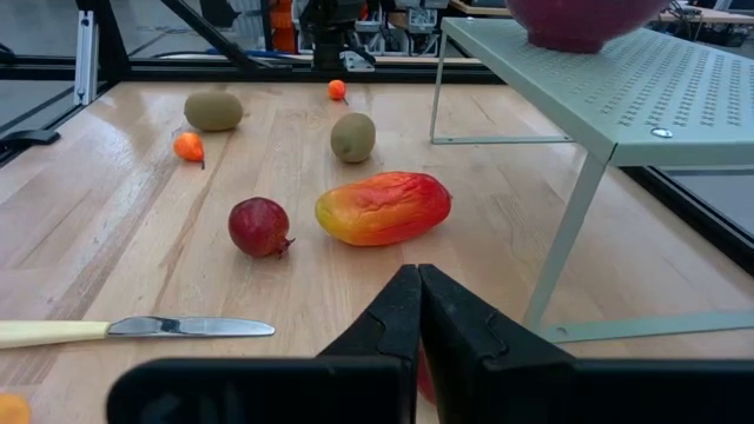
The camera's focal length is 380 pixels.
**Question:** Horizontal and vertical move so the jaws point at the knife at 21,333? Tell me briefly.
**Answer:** The move is 0.243 m left and 0.104 m down.

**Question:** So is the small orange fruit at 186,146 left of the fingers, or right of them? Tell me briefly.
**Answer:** My answer: left.

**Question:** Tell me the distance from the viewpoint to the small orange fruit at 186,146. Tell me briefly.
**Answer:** Depth: 0.438 m.

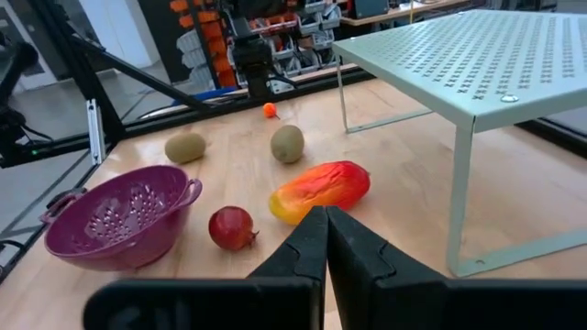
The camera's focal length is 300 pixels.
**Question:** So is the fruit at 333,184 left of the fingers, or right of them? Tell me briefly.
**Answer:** My answer: right.

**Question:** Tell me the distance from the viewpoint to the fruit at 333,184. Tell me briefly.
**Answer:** Depth: 0.332 m.

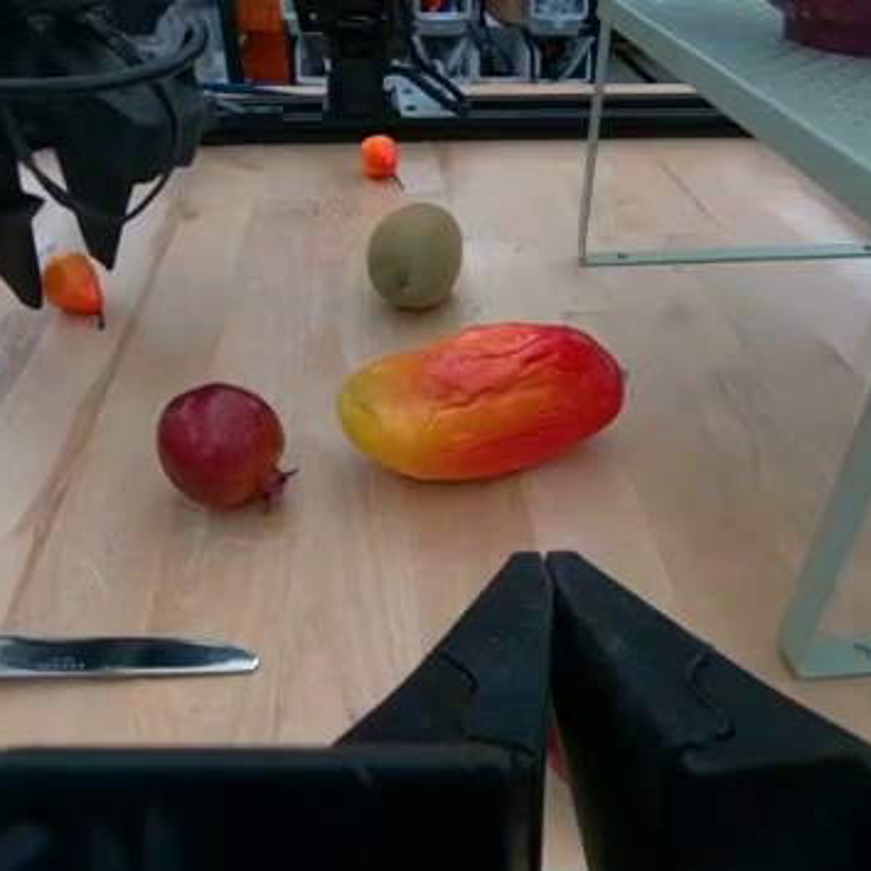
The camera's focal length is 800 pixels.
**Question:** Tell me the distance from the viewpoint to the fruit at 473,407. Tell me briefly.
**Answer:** Depth: 0.314 m.

